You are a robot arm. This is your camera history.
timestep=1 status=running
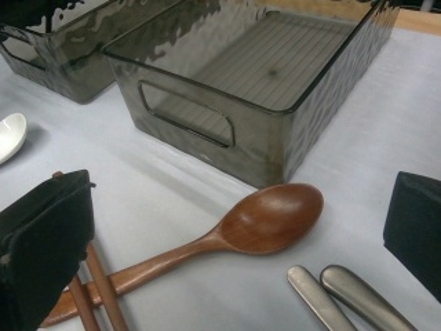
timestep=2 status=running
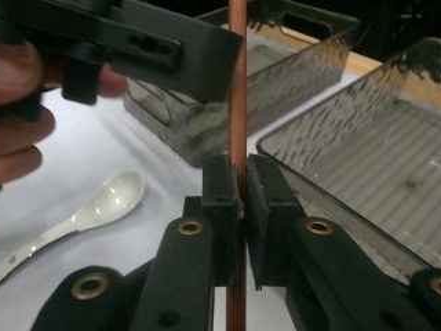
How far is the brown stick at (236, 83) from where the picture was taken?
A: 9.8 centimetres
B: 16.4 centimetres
A
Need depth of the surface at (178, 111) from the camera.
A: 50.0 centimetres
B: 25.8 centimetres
B
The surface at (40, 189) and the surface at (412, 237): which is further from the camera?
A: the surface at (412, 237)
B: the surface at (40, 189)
B
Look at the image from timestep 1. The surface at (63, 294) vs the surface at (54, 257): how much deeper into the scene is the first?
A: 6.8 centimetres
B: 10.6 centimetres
B
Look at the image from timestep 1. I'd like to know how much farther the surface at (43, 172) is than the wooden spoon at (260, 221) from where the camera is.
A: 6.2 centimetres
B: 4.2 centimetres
A
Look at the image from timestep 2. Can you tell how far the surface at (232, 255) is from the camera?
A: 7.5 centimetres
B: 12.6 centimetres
A
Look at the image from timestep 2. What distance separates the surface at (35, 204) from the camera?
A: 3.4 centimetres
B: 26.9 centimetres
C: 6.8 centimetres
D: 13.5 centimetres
B
